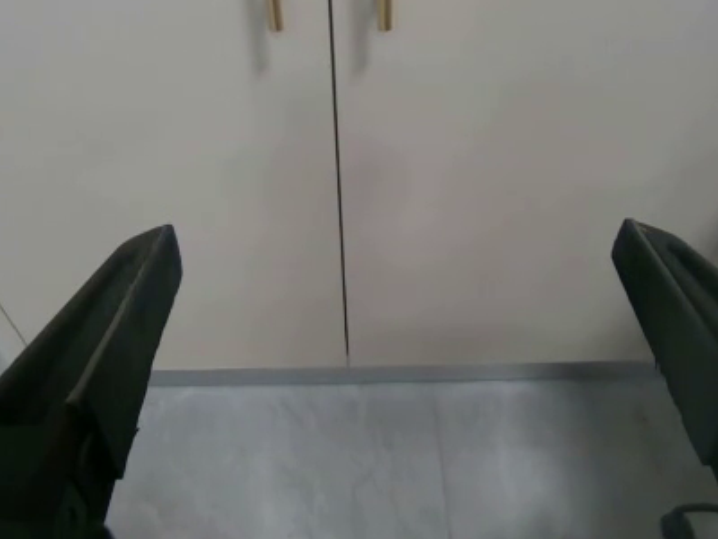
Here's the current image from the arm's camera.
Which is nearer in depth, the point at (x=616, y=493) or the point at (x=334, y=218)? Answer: Pretty sure it's the point at (x=334, y=218).
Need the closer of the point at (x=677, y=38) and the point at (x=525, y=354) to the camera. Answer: That would be the point at (x=677, y=38).
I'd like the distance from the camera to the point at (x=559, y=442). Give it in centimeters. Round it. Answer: I'd estimate 80 cm.
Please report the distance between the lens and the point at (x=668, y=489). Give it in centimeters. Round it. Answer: Its depth is about 75 cm.
